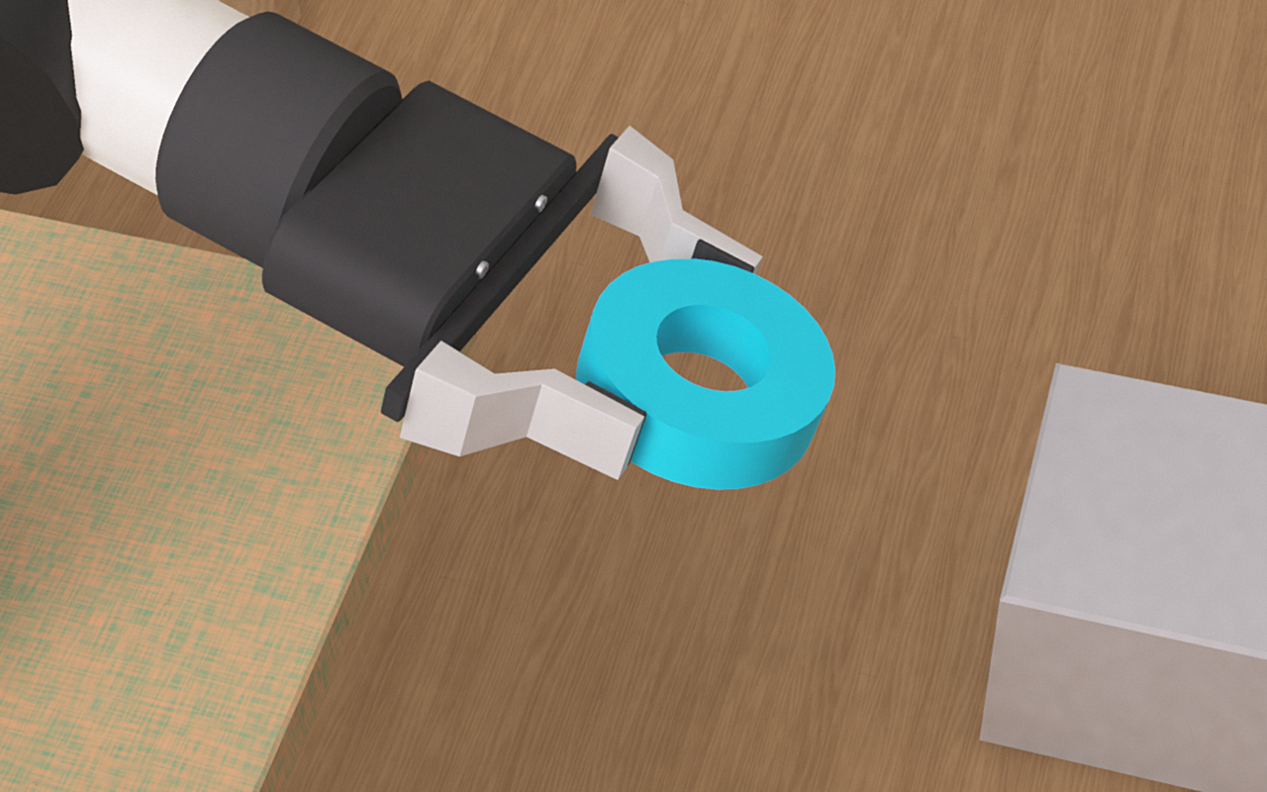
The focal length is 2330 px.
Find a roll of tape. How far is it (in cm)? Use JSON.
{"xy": [728, 333], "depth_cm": 64.4}
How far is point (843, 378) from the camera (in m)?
2.249
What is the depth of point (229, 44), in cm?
63.1
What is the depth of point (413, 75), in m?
2.530
